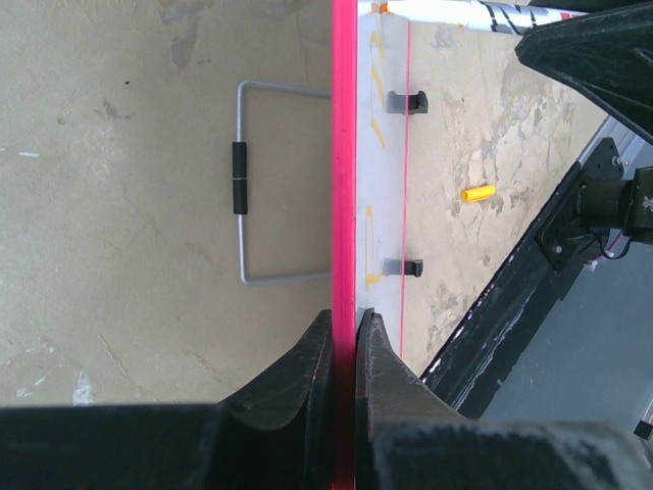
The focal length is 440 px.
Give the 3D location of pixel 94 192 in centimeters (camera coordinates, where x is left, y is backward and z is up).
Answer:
(14.8, -29.7, 3.4)

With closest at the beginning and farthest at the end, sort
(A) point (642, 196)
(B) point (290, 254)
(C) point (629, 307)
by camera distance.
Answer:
(B) point (290, 254)
(A) point (642, 196)
(C) point (629, 307)

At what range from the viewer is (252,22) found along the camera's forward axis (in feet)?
1.083

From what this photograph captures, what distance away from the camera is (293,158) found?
359 millimetres

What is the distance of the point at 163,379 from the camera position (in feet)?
1.090

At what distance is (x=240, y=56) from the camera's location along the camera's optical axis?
329mm

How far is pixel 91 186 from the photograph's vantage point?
296mm

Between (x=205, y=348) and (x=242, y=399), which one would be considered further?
(x=205, y=348)

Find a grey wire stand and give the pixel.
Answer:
[240,182]

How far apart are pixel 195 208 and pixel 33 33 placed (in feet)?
0.442

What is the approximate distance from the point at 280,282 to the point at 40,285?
0.158 metres

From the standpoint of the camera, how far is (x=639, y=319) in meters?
0.685

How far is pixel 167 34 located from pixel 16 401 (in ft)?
0.835

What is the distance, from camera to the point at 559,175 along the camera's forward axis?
534 millimetres

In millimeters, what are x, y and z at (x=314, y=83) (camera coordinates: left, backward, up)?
(9, -359, 131)

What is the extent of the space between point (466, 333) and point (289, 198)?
0.864 feet

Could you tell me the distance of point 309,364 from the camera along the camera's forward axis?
96 millimetres

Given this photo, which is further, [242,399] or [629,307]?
[629,307]
